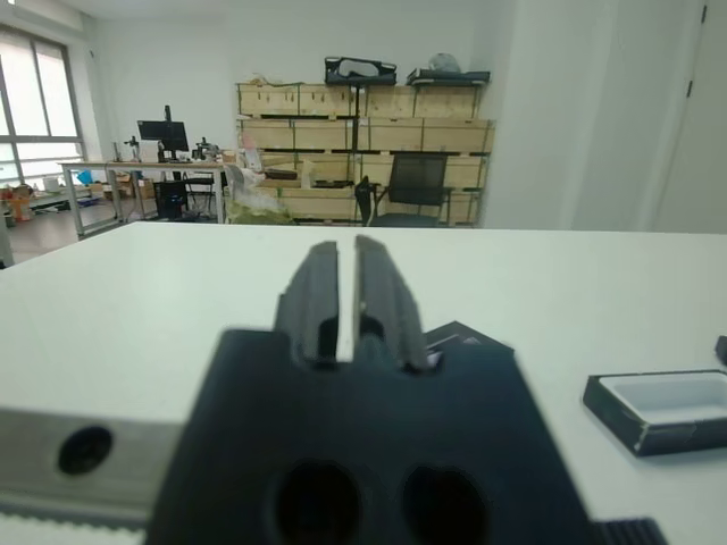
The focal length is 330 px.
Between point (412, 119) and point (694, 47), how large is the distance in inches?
70.44

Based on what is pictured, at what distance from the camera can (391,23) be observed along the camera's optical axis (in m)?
2.880

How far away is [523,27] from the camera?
2.169 m

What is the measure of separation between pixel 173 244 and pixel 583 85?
269.9 cm

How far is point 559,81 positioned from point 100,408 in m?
2.877

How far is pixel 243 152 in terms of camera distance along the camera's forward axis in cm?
288.2

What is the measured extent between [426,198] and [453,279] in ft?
7.044

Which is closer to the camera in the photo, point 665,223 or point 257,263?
point 257,263

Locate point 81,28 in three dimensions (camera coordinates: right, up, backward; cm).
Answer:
(-290.3, 272.2, -359.6)

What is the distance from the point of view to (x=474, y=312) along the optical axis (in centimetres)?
35.8

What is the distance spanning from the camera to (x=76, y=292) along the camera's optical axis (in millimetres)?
400

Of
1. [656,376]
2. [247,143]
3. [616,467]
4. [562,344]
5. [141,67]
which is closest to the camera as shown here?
[616,467]

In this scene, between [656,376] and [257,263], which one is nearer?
[656,376]

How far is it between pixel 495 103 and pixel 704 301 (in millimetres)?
2503

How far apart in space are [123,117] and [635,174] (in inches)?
190.34

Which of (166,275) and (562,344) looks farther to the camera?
(166,275)

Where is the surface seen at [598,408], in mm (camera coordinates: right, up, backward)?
(161, -85, -211)

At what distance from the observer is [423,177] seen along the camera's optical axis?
96.14 inches

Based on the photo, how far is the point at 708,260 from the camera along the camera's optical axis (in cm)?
56.4

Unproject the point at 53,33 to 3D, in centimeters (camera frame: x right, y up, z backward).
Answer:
(-309.4, 257.9, -344.0)

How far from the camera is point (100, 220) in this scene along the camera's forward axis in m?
3.440

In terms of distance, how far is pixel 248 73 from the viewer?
10.371ft

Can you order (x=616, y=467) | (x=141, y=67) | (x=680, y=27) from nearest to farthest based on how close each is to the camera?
1. (x=616, y=467)
2. (x=680, y=27)
3. (x=141, y=67)
